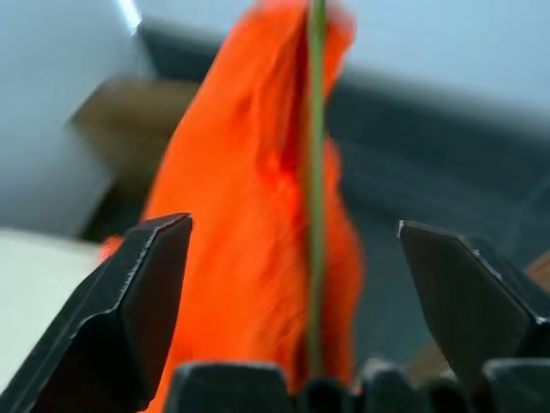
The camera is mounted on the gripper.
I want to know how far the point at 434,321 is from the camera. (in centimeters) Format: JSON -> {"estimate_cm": 8.7}
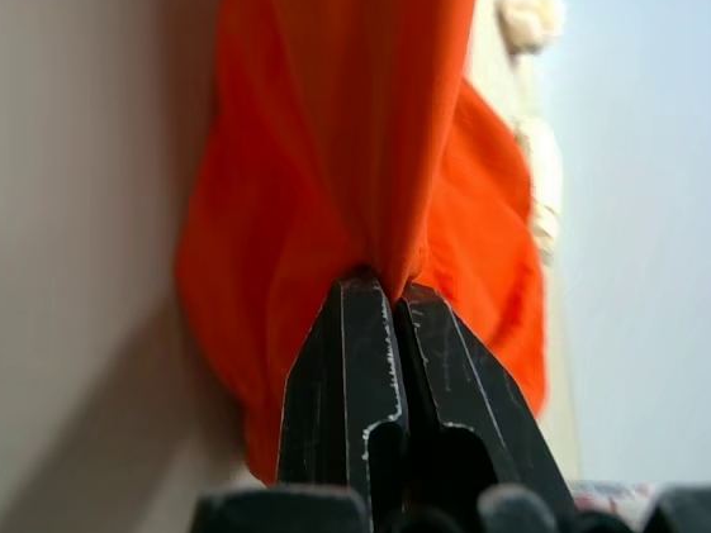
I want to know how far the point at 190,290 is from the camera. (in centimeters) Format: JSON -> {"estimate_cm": 12.1}
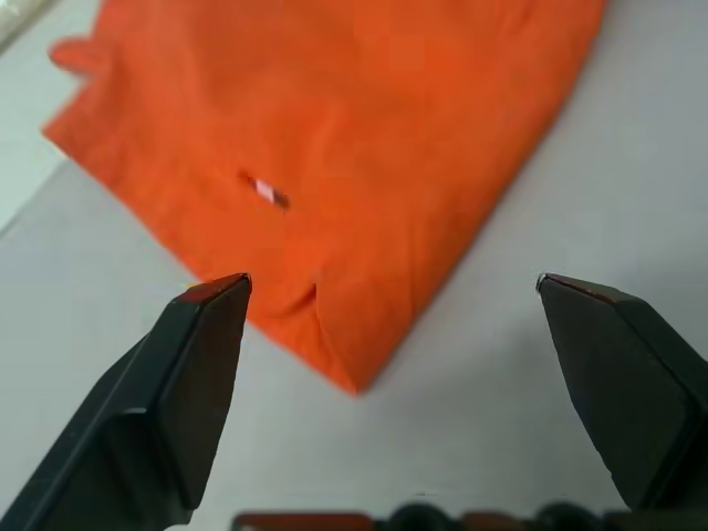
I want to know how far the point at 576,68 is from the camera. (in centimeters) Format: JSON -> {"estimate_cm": 16.0}
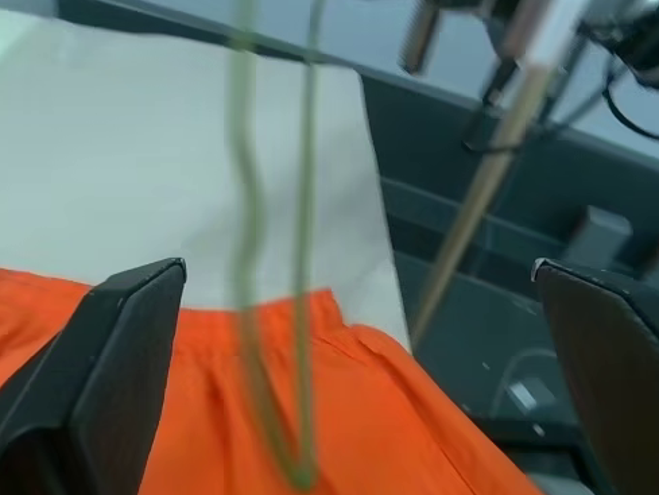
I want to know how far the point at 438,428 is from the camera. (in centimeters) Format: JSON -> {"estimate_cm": 27.2}
